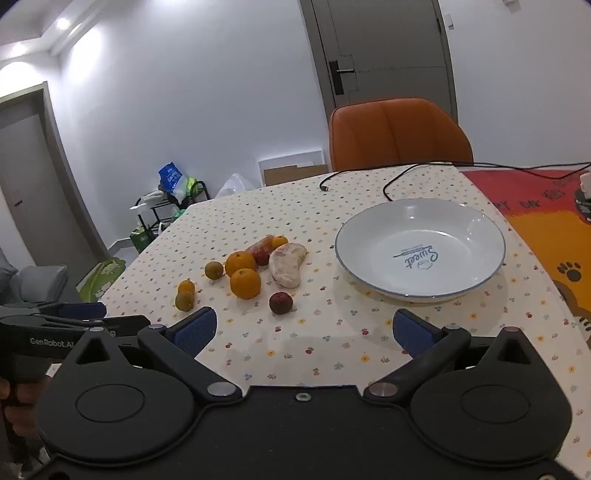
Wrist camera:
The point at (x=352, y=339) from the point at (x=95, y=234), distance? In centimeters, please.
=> approximately 288.6 cm
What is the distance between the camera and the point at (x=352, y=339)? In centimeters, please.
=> approximately 24.9 cm
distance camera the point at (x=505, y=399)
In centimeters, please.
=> approximately 4.2 cm
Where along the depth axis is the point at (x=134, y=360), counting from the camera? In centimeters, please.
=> approximately 7.4 cm
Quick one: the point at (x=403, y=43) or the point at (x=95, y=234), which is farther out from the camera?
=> the point at (x=95, y=234)
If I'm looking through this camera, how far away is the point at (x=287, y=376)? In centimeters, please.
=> approximately 22.7 cm
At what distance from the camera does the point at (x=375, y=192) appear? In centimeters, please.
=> approximately 52.0 cm
